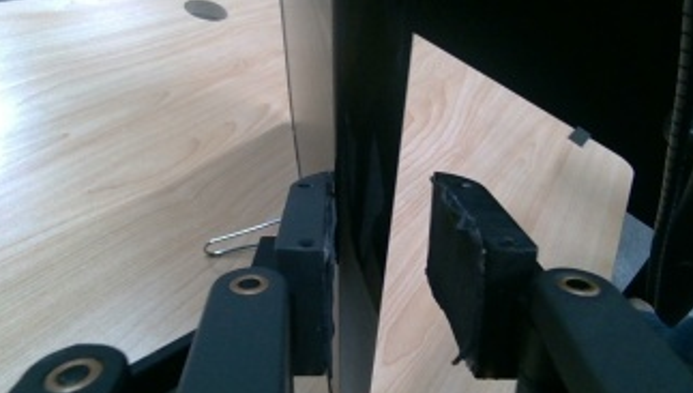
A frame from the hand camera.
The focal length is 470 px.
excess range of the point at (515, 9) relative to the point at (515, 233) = 96.0 cm.
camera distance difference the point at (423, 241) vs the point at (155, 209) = 6.4 cm.
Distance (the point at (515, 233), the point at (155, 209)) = 29.1 cm.
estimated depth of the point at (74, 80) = 38.7 cm.
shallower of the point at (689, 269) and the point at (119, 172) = The point at (119, 172).
